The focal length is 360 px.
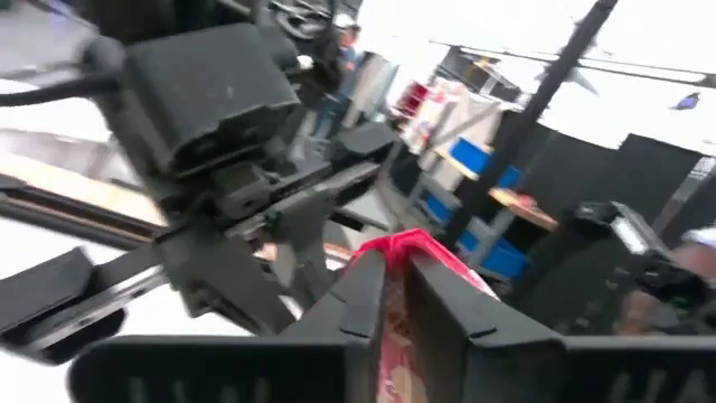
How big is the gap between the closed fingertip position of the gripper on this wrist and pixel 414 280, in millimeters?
20

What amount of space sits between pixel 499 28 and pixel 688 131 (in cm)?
219.7

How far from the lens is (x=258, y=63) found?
0.122 m

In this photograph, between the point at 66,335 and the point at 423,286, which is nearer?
the point at 423,286

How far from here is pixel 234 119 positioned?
4.59 inches

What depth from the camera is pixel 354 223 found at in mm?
1069

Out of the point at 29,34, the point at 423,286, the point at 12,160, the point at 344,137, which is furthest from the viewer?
the point at 29,34

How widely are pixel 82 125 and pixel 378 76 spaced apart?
4.314m

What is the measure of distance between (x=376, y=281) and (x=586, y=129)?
4235 millimetres

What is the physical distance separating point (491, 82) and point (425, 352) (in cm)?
483.4

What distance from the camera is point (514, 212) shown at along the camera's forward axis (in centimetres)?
280.5

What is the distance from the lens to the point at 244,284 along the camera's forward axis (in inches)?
5.65

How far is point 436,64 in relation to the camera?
4850 millimetres

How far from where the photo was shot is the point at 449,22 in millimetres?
4563

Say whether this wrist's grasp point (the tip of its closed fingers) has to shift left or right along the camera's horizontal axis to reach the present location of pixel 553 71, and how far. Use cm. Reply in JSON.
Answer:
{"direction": "right", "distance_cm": 34.3}

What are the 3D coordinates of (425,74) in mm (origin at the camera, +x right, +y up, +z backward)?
(880, 1776, -4920)

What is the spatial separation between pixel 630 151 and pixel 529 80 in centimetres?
208.7

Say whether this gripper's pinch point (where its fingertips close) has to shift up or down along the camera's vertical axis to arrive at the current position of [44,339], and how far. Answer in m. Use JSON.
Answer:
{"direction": "down", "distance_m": 0.026}

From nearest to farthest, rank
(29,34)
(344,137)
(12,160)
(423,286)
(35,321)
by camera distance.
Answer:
(423,286), (35,321), (344,137), (12,160), (29,34)

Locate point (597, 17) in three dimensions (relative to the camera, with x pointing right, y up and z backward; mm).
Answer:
(440, 349, -666)

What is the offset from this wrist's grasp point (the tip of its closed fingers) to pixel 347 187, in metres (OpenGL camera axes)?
(-0.018, 0.029, -0.089)

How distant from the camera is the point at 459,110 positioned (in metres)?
4.321

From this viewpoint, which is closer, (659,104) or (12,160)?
(12,160)

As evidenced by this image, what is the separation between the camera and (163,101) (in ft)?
0.359

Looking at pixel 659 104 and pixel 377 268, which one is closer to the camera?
pixel 377 268

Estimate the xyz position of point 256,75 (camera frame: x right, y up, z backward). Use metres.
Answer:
(-0.035, 0.043, -0.121)

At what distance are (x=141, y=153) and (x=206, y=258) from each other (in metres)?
0.054
